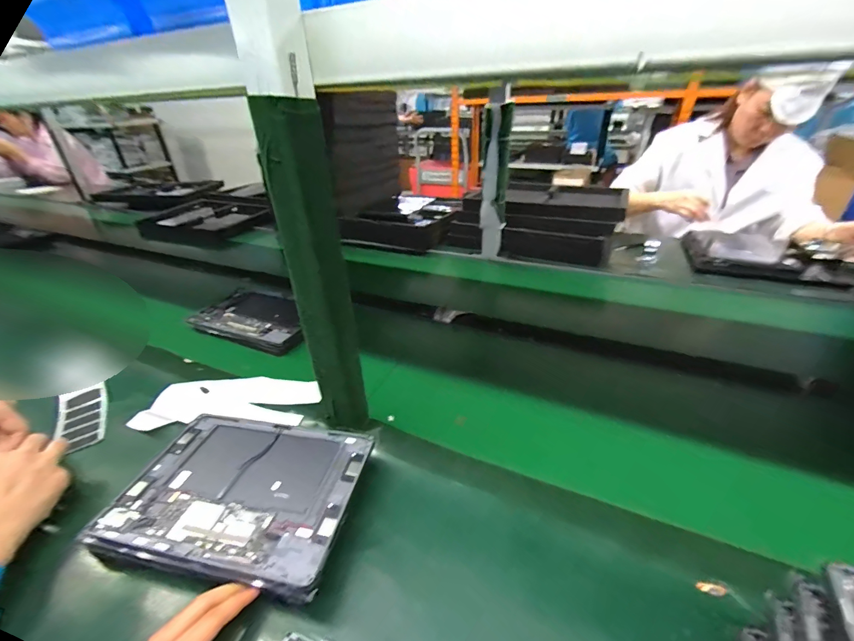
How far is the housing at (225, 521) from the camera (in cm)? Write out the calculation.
Edges: (77, 536), (316, 592)
Actual size ~ 27.2 cm
Apparent size = sqrt((316 - 77)**2 + (592 - 536)**2) = 245 px
Focal length ~ 380 px
Depth = focal length * actual size / apparent size = 380 * 27.2 / 245 = 42.2 cm
